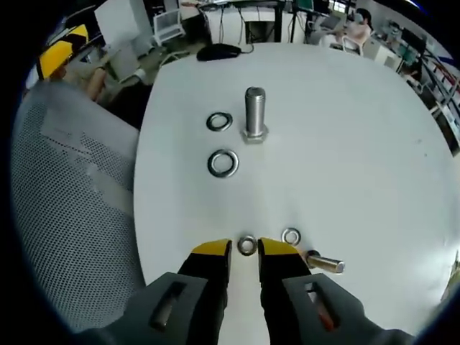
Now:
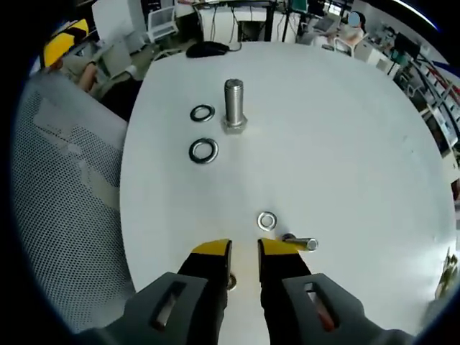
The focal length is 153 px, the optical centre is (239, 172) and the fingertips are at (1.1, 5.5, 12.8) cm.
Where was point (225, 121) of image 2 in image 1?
[245, 132]
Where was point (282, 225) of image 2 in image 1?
[306, 241]
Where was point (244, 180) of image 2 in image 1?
[266, 194]
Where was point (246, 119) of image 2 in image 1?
[268, 129]
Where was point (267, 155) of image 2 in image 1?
[289, 167]
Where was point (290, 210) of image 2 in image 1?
[312, 225]
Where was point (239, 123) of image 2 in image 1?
[260, 134]
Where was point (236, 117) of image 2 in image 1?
[257, 127]
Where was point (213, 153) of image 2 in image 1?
[234, 166]
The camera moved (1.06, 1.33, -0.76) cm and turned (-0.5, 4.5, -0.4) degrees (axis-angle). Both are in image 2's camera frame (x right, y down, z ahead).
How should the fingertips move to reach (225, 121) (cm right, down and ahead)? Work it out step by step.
Match in image 1: (245, 132)
Lens distortion: small
Without the rotation = (245, 132) rotated by (0.5, -4.5, 0.4) degrees = (233, 131)
Parallax in y = 131 - 121 = 10 px
Pixels from centre = 131 - 172 = -41 px
Depth = (focal length × move down - pixels from centre × move ahead) / parallax = (153 × 1.33 - (-41) × (-0.76)) / 10 = (203.49 - 31.16) / 10 = 172.33 / 10 = 17.2 cm
Right of the camera ≈ -1.7 cm
Down from the camera ≈ -5.9 cm
From the fingertips = (right, down, depth) - fingertips = (-1.7, -5.9, 17.2) - (1.1, 5.5, 12.8) = (-2.8, -11.4, 4.4) cm
Between the fingers? no
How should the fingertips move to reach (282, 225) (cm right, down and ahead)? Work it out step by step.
Match in image 1: (306, 241)
Lens distortion: too large to triangulate
Depth by eye ≈ 14.2 cm
Right of the camera ≈ 4.3 cm
Down from the camera ≈ 5.3 cm
From the fingertips = (right, down, depth) - fingertips = (4.3, 5.3, 14.2) - (1.1, 5.5, 12.8) = (3.2, -0.2, 1.4) cm
Between the fingers? maybe
